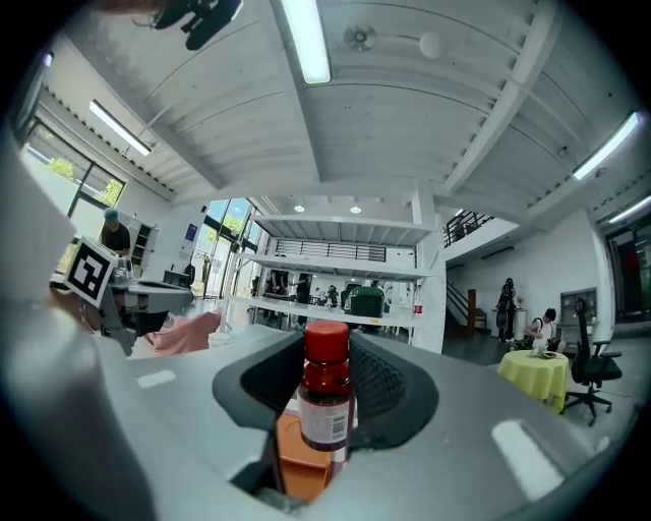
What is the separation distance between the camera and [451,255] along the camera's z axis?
3948mm

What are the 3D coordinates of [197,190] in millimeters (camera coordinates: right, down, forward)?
(-2751, -1428, 2509)

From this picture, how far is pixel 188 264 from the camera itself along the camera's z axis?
11.532 ft

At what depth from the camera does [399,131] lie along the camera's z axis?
127.9cm

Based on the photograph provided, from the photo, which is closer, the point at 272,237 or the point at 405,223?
the point at 405,223

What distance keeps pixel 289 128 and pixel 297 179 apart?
2.656ft

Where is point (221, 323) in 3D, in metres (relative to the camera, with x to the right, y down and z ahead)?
(-1.013, 0.614, 1.220)

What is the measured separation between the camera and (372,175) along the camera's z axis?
2017 mm

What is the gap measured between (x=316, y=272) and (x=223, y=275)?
16.848ft

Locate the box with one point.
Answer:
(300, 463)

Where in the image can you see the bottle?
[326,400]

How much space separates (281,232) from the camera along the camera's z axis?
6.121ft

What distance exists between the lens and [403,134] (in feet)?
4.278

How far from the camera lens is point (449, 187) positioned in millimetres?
1678

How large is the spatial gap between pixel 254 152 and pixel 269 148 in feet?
0.810

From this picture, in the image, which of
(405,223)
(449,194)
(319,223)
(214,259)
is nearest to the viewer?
(405,223)

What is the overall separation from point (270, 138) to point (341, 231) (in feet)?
4.860

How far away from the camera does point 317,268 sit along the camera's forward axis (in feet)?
5.264

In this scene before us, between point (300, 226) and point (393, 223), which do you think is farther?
point (300, 226)
